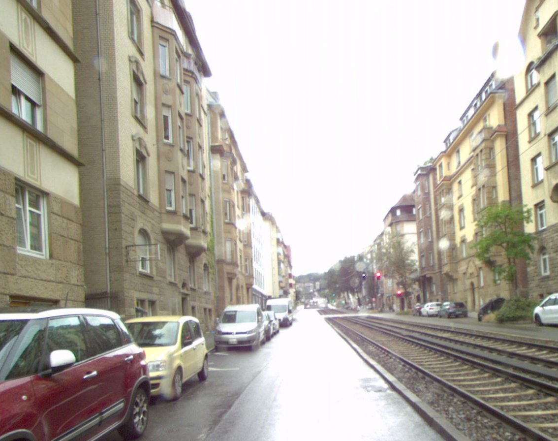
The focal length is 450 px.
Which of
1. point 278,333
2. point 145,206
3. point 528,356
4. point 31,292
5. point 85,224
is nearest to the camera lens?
point 31,292

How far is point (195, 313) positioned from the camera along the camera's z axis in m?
26.2

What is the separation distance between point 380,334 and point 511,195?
20692mm

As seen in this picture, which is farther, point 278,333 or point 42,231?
point 278,333

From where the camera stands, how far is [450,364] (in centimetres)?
1126

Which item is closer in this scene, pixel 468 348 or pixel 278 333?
pixel 468 348

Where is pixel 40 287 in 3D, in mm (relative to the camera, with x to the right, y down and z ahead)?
(-5943, 1750, 11642)

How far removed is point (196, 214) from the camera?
2619 centimetres

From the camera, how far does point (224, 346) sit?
16716 millimetres

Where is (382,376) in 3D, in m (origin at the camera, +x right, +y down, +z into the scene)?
(2.30, 3.42, 9.28)

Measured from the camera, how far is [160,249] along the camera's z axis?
831 inches

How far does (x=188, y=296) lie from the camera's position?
24708 millimetres

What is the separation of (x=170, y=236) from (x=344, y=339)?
9.64m

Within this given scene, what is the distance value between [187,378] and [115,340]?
3.20 metres

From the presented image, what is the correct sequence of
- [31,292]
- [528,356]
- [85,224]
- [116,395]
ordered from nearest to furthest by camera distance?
[116,395], [31,292], [528,356], [85,224]

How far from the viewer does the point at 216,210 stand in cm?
3720

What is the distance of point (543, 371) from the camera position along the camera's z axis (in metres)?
9.23

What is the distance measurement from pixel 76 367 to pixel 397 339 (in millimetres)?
17368

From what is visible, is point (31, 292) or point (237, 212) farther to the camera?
point (237, 212)

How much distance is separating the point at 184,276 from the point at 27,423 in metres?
21.2

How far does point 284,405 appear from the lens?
7.35 meters

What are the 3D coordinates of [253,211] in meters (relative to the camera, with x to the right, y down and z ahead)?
(-2.93, -0.80, 57.39)

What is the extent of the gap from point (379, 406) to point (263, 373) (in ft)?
15.8
